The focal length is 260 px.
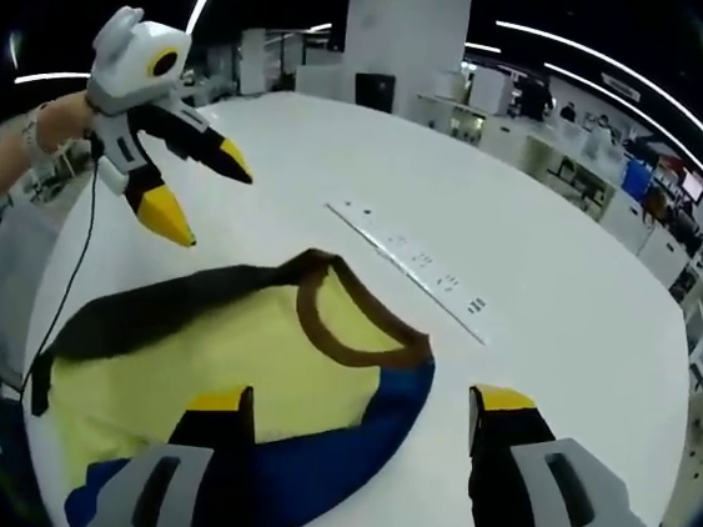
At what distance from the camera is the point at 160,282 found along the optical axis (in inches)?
9.60

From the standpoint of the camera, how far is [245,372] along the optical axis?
190 mm

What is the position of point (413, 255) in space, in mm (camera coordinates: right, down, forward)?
(76, -10, 319)

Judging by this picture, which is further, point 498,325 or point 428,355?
point 498,325

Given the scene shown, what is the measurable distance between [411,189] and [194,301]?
38.6 cm

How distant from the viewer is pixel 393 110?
245.6 centimetres

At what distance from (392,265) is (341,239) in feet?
0.246

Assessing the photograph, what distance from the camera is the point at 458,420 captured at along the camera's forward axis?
6.83 inches

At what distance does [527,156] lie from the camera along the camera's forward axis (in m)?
1.658

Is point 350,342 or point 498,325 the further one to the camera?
point 498,325

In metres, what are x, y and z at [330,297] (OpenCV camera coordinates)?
(-0.021, 0.033, 0.256)

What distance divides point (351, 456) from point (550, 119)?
5.248 meters

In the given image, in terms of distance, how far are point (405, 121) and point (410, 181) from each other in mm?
586

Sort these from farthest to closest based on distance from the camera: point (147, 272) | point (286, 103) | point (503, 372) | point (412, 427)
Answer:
point (286, 103) > point (147, 272) > point (503, 372) > point (412, 427)

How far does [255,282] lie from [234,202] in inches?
8.31

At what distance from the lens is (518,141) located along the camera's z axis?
156.2cm

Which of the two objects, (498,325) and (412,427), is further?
(498,325)

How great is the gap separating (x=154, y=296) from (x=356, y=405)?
233 millimetres

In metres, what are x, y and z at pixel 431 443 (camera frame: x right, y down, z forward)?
(0.060, 0.137, 0.160)

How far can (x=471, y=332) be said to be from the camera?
0.781 ft

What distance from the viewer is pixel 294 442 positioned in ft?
0.469

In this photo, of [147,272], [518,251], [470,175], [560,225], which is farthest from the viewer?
[470,175]

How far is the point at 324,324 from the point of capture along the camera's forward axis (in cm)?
23.4
